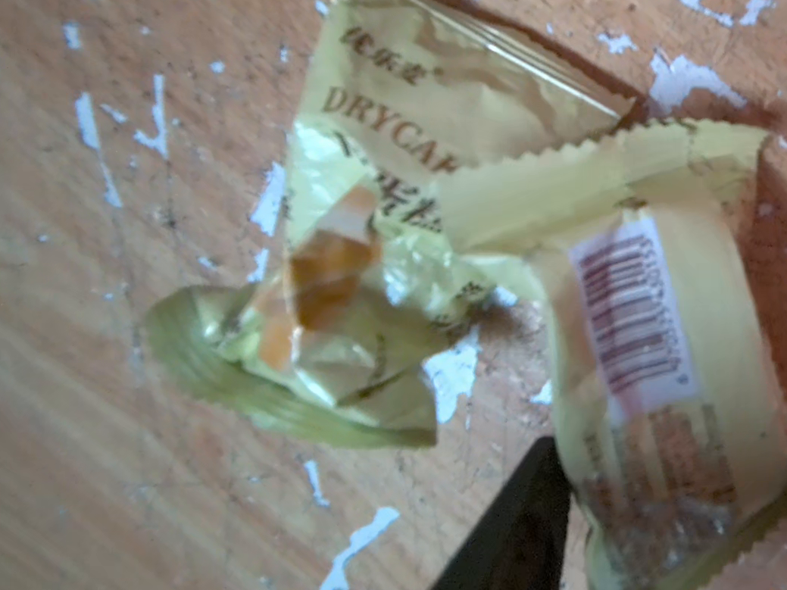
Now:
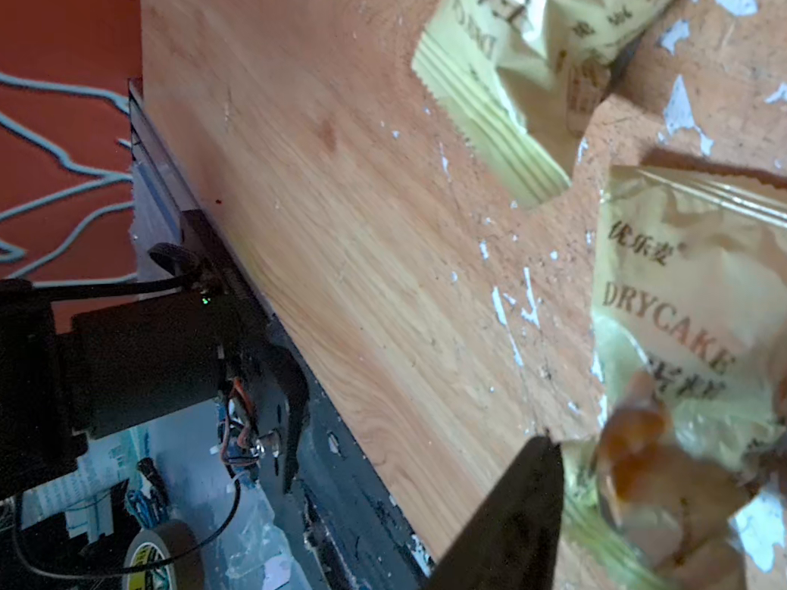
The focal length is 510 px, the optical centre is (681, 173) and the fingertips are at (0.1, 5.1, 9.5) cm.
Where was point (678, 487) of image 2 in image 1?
[375, 324]
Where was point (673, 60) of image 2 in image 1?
out of view
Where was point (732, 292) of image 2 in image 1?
[488, 127]
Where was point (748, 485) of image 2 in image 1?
[450, 332]
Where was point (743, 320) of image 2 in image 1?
[494, 156]
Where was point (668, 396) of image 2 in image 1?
[390, 221]
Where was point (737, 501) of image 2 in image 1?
[436, 346]
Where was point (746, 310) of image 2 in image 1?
[500, 147]
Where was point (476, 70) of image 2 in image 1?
out of view
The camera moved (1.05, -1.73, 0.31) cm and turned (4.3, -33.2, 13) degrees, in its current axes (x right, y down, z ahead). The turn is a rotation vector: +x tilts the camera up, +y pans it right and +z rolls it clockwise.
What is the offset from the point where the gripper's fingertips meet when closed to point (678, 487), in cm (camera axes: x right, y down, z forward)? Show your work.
Match in image 1: (375, 324)
Lens distortion: small, but non-square pixels can throw off triangulation
Depth by eye: about 8.4 cm
Right of the camera: about 0.0 cm
Down from the camera: about 4.8 cm
From the fingertips = (right, down, depth) - fingertips = (0.0, 4.8, 8.4) - (0.1, 5.1, 9.5) = (-0.1, -0.3, -1.1) cm
Would closing now pinch that exact spot? yes
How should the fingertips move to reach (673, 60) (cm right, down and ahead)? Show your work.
Match in image 1: out of view, so can't triangulate
Depth by eye: about 10.8 cm
Right of the camera: about -0.2 cm
Down from the camera: about -2.2 cm
From the fingertips = (right, down, depth) - fingertips = (-0.2, -2.2, 10.8) - (0.1, 5.1, 9.5) = (-0.3, -7.3, 1.3) cm
Would closing now pinch that exact spot? no
